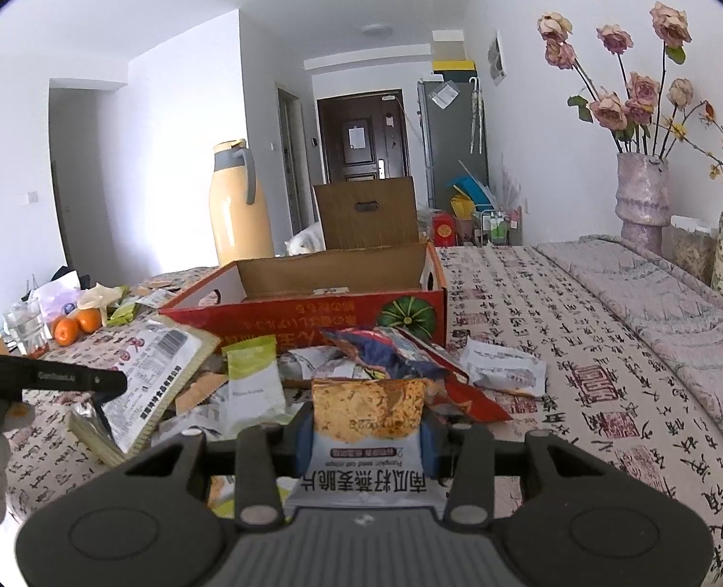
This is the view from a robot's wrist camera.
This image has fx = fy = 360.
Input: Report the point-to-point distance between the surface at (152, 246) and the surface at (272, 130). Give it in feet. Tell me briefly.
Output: Close to 5.5 feet.
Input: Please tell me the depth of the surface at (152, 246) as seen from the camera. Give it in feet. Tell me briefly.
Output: Its depth is about 10.4 feet.
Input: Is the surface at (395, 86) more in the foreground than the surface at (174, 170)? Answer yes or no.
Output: No.
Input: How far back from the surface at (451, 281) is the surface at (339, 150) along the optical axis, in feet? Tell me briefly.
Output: The surface at (339, 150) is farther by 13.9 feet.
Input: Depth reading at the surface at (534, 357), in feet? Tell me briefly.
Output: 1.0 feet, roughly.
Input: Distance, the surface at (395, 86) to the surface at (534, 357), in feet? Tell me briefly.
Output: The distance is about 16.3 feet.
